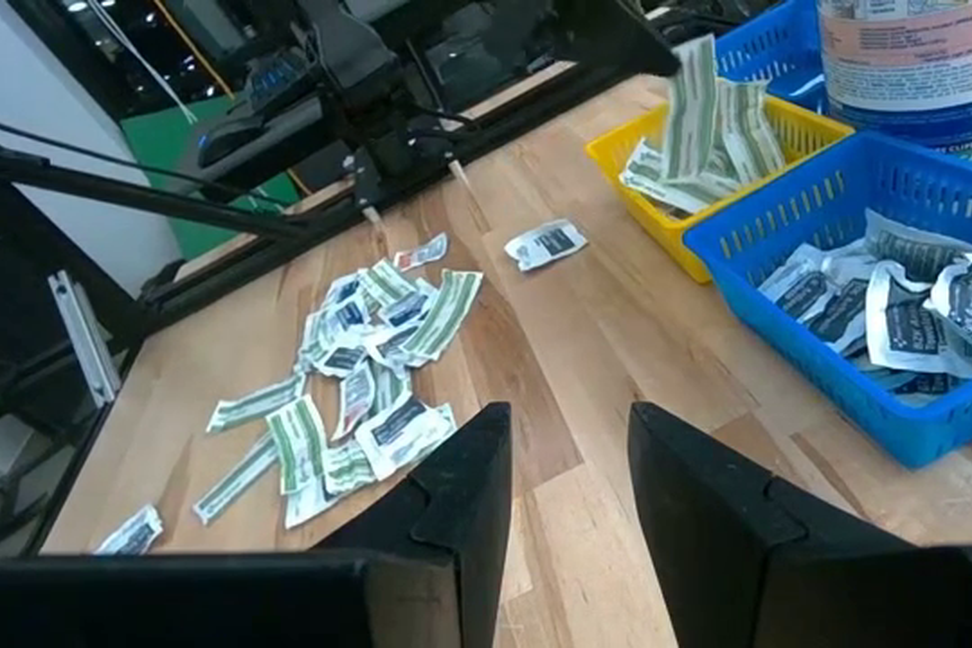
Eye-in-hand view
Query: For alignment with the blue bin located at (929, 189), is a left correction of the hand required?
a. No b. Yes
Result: a
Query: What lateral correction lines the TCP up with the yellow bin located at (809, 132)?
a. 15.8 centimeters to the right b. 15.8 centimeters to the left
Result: a
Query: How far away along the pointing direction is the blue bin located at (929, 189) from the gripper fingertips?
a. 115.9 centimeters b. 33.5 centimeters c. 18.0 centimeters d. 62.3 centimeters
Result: c
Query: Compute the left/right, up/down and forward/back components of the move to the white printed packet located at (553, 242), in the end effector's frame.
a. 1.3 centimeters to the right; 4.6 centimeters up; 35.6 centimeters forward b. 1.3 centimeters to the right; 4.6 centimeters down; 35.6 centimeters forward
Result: b
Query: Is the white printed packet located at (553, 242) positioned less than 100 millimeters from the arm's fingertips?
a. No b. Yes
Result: a
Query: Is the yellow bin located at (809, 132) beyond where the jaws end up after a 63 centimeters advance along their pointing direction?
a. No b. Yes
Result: a
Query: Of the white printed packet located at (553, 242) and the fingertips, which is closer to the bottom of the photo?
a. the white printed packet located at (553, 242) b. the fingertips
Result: b
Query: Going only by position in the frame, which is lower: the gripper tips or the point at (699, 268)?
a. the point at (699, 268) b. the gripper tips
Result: b
